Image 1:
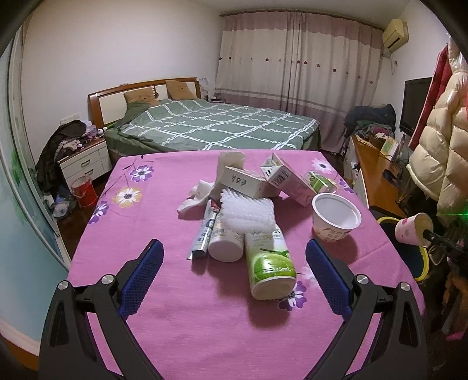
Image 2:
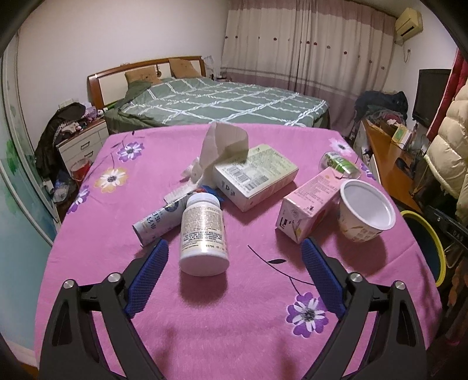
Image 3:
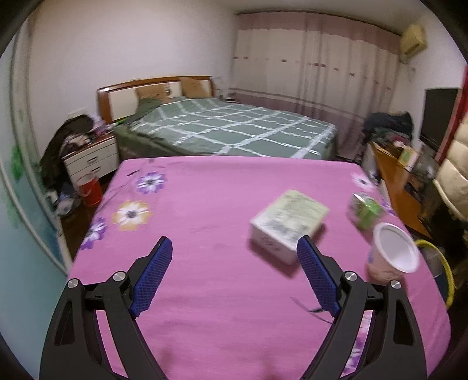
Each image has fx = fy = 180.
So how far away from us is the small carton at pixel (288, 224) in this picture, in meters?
approximately 0.227 metres
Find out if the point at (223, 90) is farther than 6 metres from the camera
no
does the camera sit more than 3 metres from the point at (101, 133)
no
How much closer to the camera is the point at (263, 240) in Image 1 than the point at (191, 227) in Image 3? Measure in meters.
0.045 metres
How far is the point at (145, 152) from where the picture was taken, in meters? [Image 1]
approximately 1.226 metres
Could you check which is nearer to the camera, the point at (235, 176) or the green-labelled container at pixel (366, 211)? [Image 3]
the green-labelled container at pixel (366, 211)
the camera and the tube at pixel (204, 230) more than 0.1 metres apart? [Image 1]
yes
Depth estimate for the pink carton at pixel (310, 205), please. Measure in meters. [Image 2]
approximately 0.178 metres
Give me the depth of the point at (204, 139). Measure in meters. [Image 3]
approximately 1.067 metres
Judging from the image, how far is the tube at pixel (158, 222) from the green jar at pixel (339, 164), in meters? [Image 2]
approximately 0.286 metres
